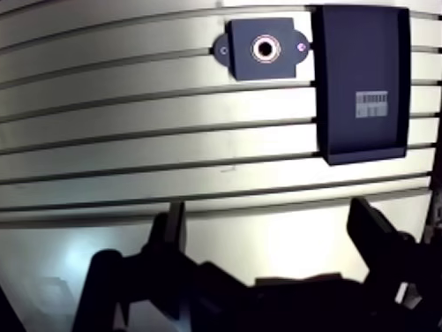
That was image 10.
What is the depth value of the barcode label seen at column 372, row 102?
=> 427 millimeters.
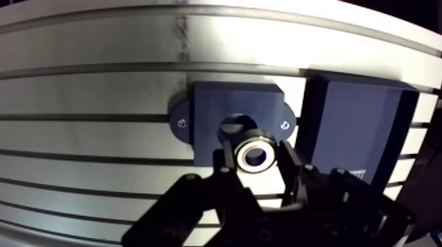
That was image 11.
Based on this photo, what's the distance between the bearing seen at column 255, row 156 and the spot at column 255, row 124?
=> 41 millimeters.
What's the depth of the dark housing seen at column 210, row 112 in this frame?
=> 208 millimeters.
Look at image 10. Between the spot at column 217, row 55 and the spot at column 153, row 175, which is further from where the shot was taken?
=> The spot at column 153, row 175.
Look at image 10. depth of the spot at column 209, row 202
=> 486 millimeters.
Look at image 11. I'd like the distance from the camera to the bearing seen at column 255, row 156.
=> 183 millimeters.
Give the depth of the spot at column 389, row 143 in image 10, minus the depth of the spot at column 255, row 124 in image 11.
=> 234 millimeters.
